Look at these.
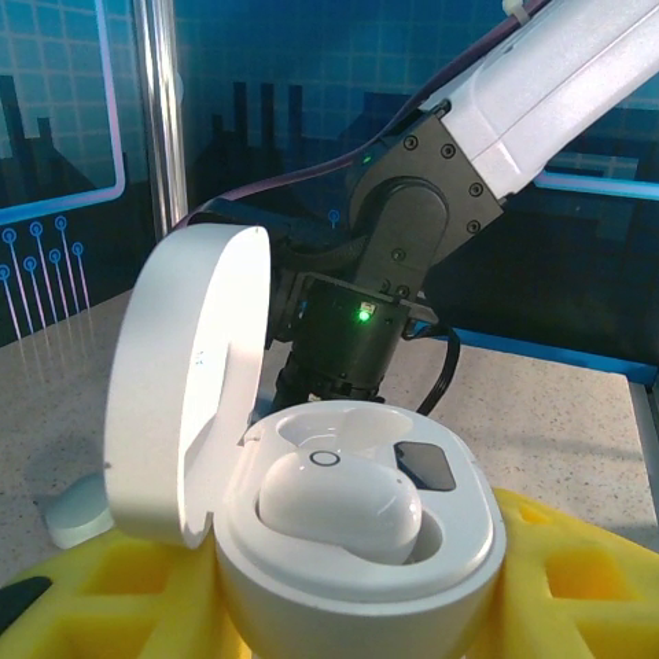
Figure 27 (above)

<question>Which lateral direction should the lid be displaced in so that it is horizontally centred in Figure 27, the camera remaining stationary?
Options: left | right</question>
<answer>right</answer>
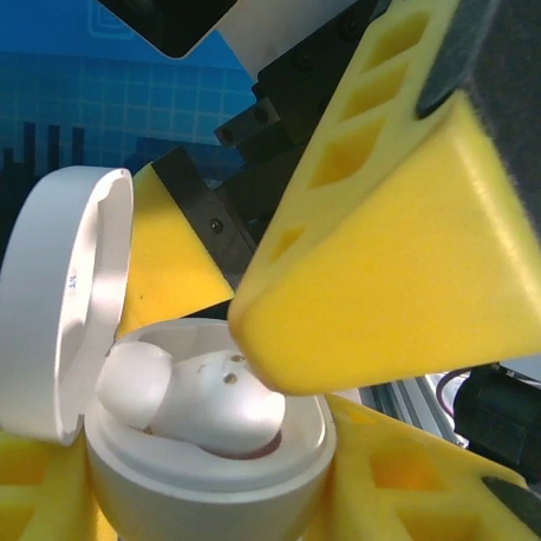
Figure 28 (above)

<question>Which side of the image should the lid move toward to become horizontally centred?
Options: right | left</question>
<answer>right</answer>
